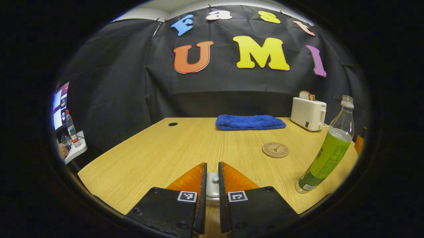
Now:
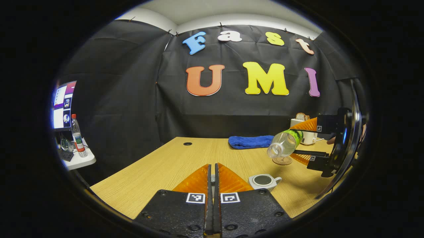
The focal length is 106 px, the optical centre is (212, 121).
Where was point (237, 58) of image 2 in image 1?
[226, 33]
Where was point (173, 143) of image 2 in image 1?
[158, 125]
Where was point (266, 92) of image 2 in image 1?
[262, 65]
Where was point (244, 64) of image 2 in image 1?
[235, 38]
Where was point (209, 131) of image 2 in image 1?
[199, 110]
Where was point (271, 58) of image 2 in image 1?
[266, 32]
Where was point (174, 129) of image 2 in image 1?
[164, 109]
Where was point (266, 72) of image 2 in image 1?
[261, 45]
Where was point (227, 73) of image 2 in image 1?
[216, 48]
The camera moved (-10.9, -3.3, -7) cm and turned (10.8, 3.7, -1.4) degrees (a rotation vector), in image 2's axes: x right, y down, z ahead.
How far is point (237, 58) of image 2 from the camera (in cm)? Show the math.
Match in image 1: (226, 33)
Lens distortion: too large to triangulate
Depth ≈ 65.5 cm
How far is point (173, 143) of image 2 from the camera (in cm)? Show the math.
Match in image 1: (158, 125)
Lens distortion: too large to triangulate
Depth ≈ 59.9 cm
